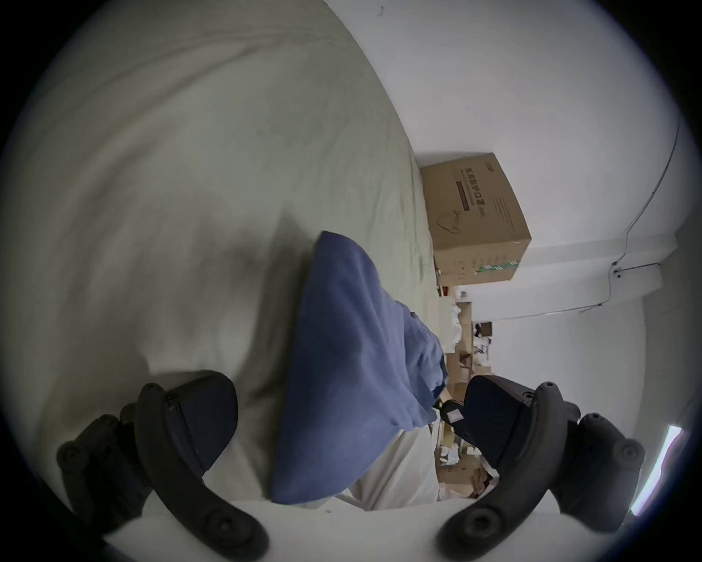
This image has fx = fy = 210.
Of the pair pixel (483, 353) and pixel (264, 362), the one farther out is pixel (483, 353).
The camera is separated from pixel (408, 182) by 58 cm.
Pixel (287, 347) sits 12 cm from the camera.
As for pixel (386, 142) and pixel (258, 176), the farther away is pixel (386, 142).
